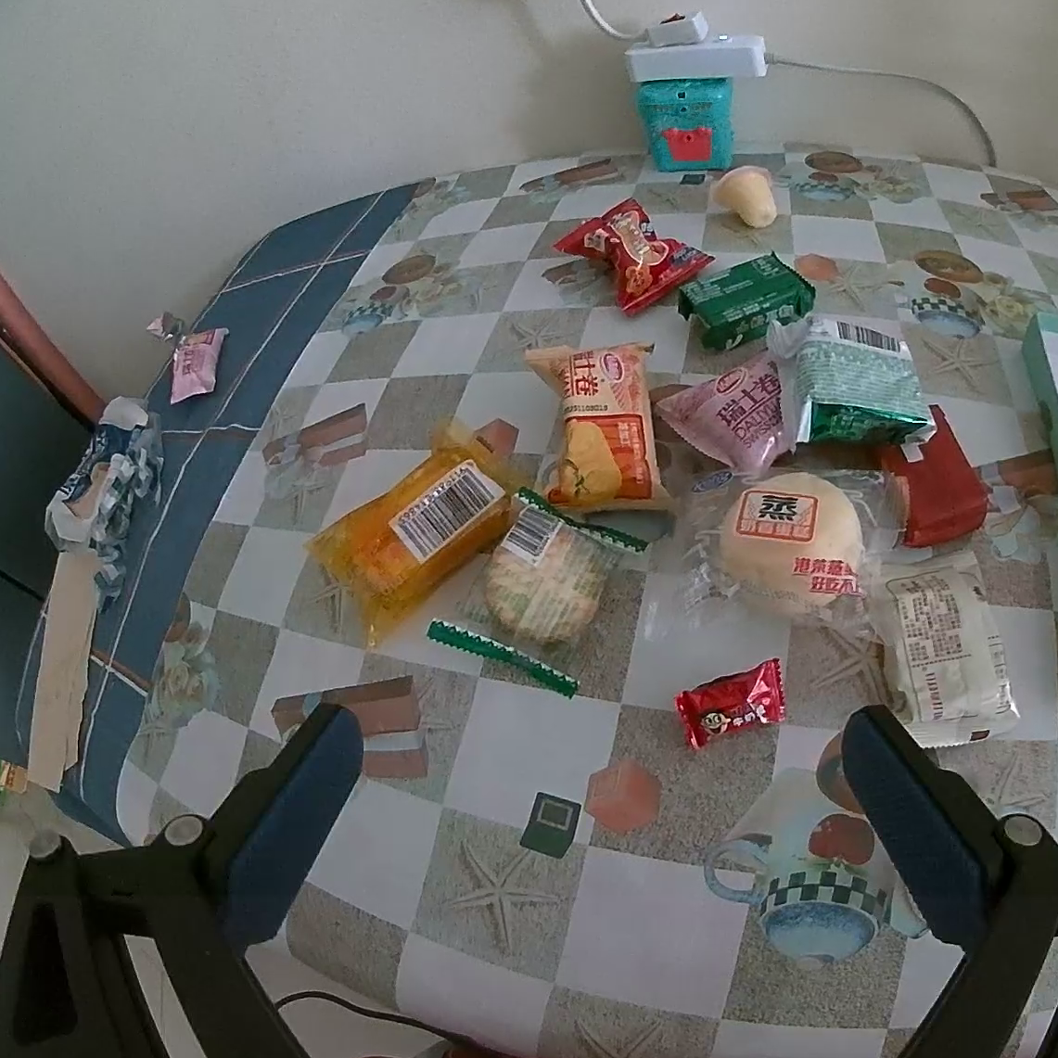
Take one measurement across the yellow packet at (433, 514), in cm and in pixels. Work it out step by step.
Physical size ~ 9.4 cm
Opposite edges: (349, 588), (497, 459)
Size in pixels = sqrt((497 - 349)**2 + (588 - 459)**2) = 196 px
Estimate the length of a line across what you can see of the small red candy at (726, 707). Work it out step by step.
Physical size ~ 4.1 cm
Opposite edges: (682, 723), (781, 688)
Size in pixels = sqrt((781 - 682)**2 + (723 - 688)**2) = 105 px
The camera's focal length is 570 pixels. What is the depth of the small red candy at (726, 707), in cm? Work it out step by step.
Distance from the camera = focal length * physical size / size in pixels = 570 * 4.1 / 105 = 22.3 cm
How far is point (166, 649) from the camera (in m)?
0.30
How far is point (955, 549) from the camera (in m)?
0.23
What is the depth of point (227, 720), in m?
0.27
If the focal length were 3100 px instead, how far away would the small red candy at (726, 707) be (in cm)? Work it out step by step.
Distance from the camera = focal length * physical size / size in pixels = 3100 * 4.1 / 105 = 121.0 cm
